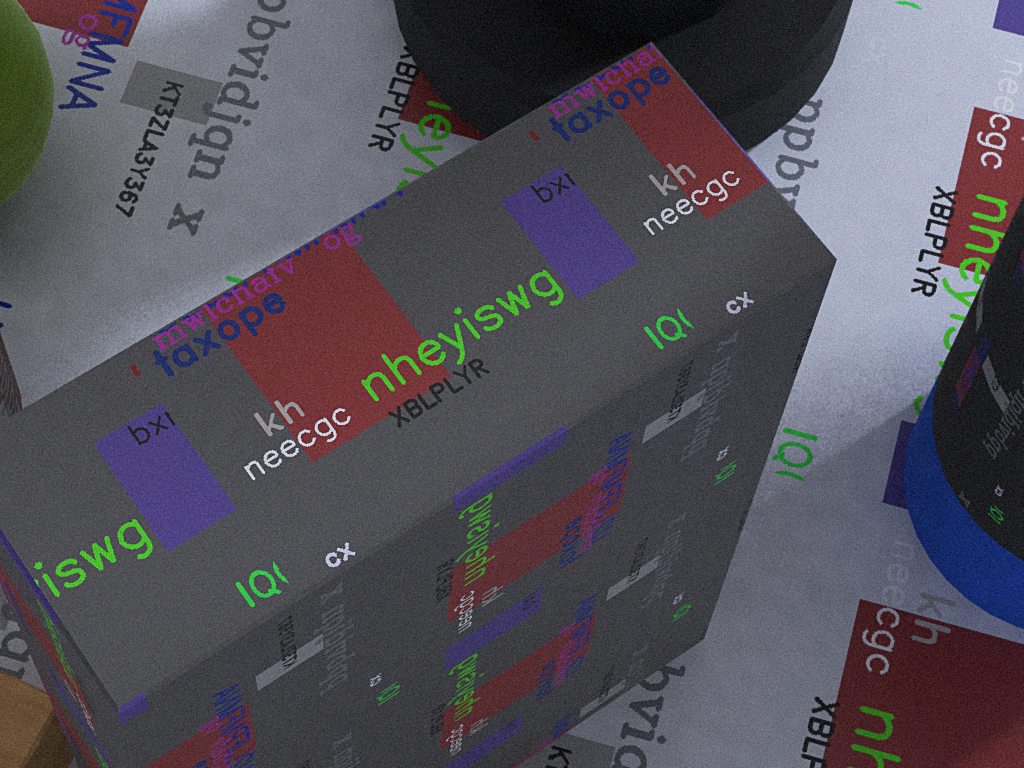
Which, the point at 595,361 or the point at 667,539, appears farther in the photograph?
the point at 667,539

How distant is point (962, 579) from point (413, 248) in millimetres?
259

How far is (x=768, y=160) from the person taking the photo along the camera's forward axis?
71.1cm

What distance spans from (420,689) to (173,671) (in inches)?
4.32

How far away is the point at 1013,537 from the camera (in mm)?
610

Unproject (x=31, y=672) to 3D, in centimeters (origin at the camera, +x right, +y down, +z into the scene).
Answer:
(-12.8, 7.7, 63.3)

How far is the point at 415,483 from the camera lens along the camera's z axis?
0.425 metres

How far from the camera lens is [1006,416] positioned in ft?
1.883

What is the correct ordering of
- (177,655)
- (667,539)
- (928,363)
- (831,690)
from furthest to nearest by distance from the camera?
(928,363)
(831,690)
(667,539)
(177,655)

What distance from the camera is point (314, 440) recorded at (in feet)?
1.404

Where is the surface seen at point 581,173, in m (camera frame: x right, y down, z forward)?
(0.013, -0.040, 0.454)

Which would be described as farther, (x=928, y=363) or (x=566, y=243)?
(x=928, y=363)

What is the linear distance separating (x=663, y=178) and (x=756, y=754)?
0.747ft

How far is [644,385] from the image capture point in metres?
0.439

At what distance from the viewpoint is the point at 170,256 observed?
0.688 metres

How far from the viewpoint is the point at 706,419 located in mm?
481

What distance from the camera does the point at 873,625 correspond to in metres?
0.649

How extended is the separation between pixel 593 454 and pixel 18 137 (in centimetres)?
26.0

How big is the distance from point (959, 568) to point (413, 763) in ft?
0.568

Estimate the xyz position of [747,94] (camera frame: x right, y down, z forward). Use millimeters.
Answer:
(67, -83, 681)

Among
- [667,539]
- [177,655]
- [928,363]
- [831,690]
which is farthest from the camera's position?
[928,363]

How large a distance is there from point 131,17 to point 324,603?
1.127 feet
